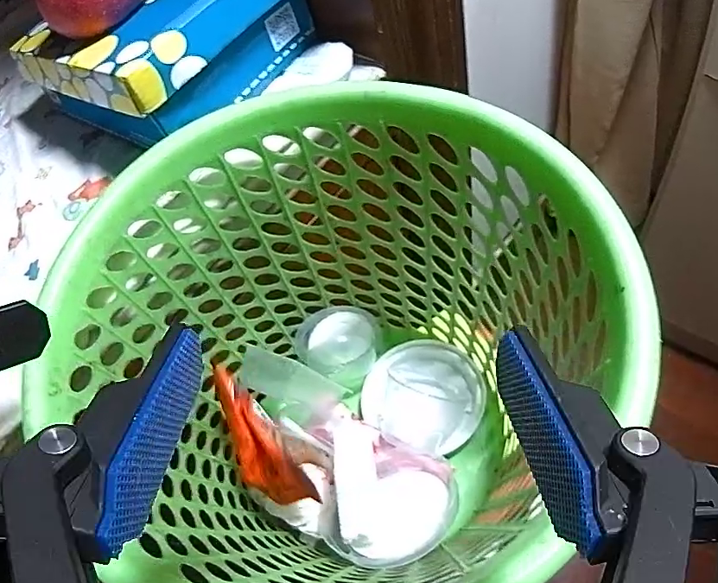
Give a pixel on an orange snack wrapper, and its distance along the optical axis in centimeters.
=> (257, 442), 30.4 centimetres
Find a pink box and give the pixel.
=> I don't see any pink box in this image.
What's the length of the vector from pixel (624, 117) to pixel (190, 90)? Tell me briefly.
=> Looks like 62.7 centimetres.
